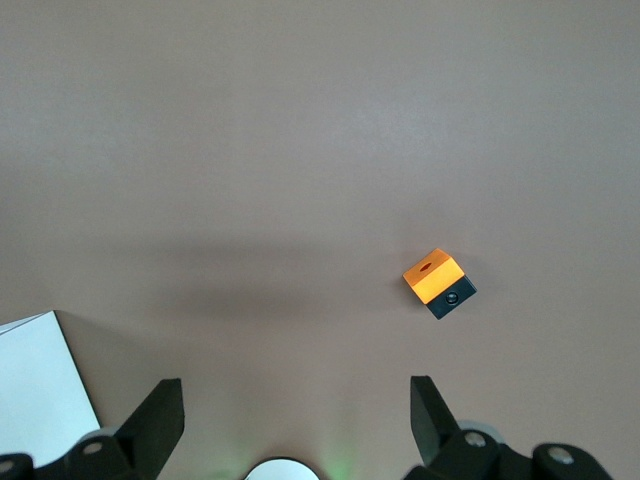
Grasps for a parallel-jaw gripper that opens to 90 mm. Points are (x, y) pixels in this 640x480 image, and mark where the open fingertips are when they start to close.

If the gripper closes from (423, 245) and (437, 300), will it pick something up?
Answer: No

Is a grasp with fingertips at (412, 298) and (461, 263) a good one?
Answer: Yes

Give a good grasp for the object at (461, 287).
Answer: [[415, 301], [463, 265]]

